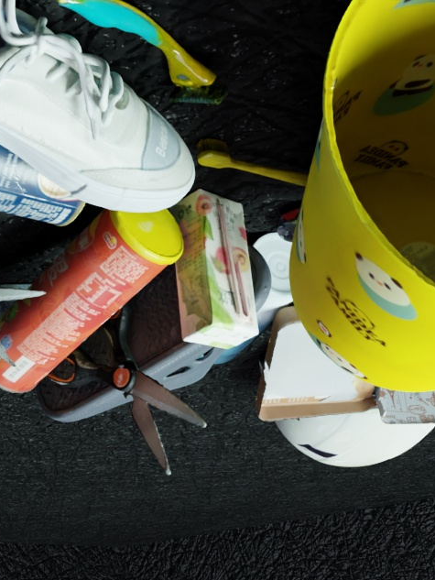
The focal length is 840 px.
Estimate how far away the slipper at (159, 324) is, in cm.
79.5
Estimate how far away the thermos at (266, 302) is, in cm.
85.4
